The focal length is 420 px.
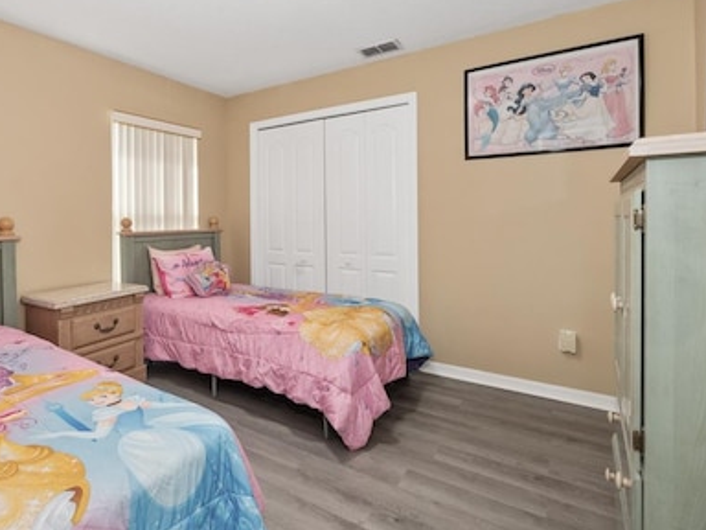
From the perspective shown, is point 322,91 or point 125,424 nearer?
point 125,424

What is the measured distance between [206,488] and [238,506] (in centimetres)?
14

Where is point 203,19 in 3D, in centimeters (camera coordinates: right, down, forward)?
(-99, -161, 240)

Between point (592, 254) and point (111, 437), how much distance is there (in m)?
2.95

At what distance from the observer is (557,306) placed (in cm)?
317

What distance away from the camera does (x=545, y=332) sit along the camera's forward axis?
3222mm

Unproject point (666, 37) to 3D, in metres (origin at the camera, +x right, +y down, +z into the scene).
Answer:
(1.79, -1.38, 2.77)

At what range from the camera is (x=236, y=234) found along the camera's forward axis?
4276 mm

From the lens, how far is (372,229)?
12.0 ft

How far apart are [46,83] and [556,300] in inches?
149

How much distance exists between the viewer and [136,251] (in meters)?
3.20

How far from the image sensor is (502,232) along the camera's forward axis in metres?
3.27

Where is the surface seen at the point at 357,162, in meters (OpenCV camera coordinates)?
(-0.01, -0.91, 3.63)

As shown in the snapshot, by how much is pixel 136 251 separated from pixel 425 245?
2370 mm

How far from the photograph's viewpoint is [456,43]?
3192mm

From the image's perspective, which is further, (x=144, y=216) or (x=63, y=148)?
(x=144, y=216)

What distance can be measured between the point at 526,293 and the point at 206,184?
2.93 meters

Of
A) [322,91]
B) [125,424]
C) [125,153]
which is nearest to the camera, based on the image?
[125,424]

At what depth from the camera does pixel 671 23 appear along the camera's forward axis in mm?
2747

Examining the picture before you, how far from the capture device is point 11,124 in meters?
2.21

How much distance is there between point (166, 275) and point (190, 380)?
0.84 meters

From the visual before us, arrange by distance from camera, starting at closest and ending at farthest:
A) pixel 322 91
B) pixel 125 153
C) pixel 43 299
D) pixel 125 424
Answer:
pixel 125 424 → pixel 43 299 → pixel 125 153 → pixel 322 91
